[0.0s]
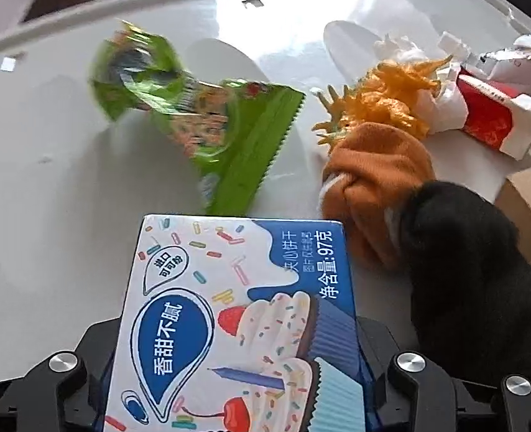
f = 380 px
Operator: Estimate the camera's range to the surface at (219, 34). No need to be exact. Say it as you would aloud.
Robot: twenty-eight centimetres
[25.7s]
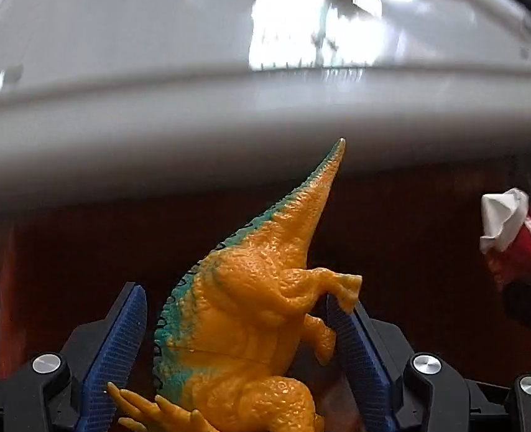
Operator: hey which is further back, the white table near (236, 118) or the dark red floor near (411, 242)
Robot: the dark red floor
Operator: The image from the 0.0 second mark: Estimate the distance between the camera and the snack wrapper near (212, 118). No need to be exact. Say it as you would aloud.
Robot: seventeen centimetres
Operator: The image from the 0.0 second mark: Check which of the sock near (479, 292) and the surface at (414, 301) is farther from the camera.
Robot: the surface at (414, 301)
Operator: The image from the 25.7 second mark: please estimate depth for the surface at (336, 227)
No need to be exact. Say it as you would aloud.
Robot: twenty-seven centimetres
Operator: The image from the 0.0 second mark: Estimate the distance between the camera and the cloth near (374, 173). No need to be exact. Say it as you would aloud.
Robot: fourteen centimetres
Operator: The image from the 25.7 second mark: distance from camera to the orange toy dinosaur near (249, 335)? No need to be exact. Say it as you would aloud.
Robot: nine centimetres
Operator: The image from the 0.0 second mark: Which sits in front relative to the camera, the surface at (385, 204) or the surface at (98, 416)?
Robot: the surface at (98, 416)
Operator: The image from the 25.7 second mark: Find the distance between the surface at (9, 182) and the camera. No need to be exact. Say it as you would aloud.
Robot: seventeen centimetres
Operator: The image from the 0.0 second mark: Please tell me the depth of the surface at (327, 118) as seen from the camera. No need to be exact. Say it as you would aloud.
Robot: twenty-two centimetres
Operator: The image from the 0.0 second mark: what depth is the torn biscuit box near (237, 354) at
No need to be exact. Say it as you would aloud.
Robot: eight centimetres
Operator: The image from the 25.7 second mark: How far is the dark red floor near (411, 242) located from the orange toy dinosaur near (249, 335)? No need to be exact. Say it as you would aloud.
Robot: twenty-six centimetres
